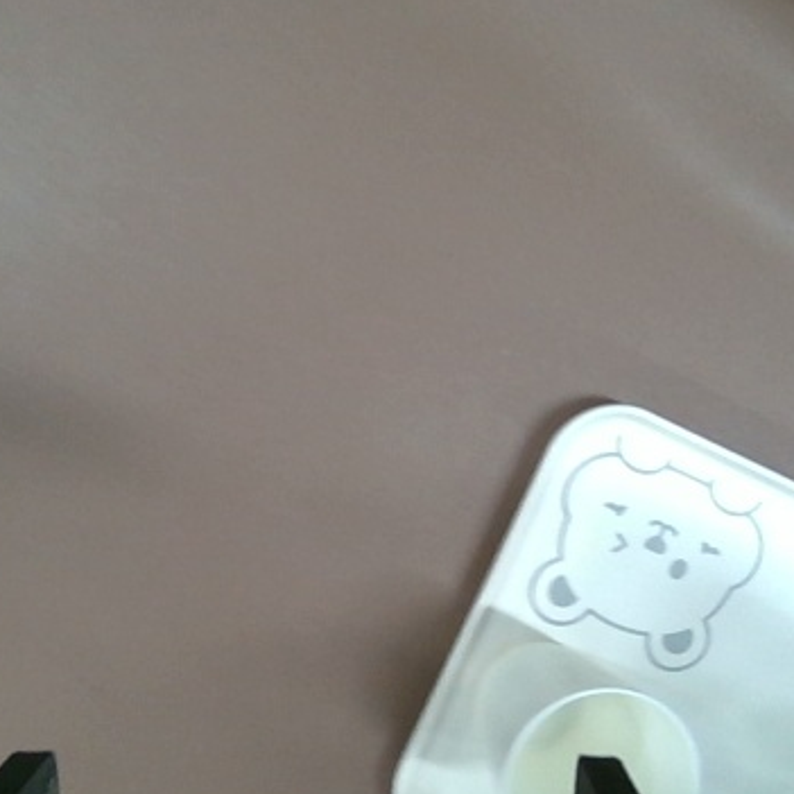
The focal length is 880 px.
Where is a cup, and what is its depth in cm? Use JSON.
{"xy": [553, 709], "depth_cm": 31.1}
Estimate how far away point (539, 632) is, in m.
0.397
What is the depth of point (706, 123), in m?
0.377
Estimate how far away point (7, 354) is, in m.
0.354
